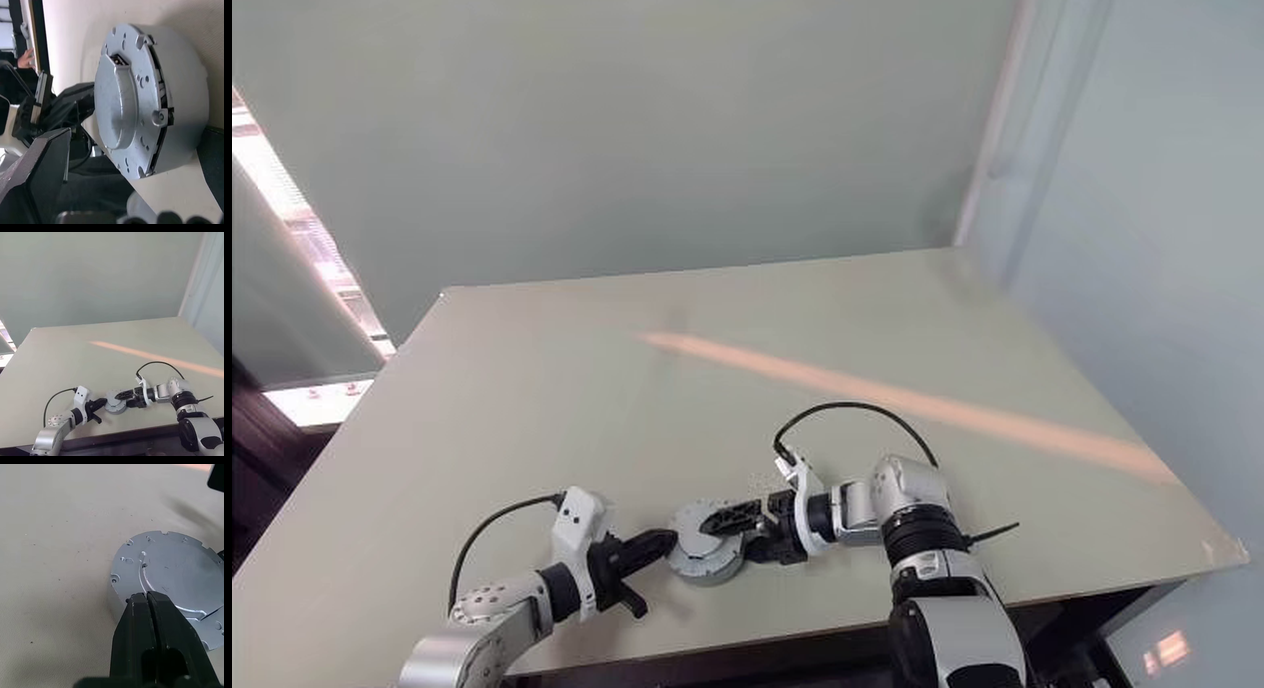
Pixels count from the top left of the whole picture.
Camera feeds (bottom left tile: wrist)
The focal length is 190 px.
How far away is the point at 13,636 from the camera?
116 millimetres

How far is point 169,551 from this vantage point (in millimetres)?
140

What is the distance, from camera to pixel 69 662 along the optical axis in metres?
0.11

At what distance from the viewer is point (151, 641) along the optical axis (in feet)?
0.20

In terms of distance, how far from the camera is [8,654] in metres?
0.11

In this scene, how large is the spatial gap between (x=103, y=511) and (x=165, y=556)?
0.10 m

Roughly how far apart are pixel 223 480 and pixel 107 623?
0.483ft

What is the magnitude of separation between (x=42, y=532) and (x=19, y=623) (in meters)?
0.08

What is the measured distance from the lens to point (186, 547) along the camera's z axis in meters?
0.14

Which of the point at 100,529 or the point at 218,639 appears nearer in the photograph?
the point at 218,639

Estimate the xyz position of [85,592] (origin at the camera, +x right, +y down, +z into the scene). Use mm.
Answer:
(-20, 13, 143)

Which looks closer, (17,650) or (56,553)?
(17,650)

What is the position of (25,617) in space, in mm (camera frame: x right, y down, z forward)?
(-56, 27, 124)

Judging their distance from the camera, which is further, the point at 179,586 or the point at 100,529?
the point at 100,529

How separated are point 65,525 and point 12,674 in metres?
0.13

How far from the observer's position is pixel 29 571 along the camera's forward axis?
142 millimetres

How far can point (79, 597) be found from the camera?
14.0 centimetres
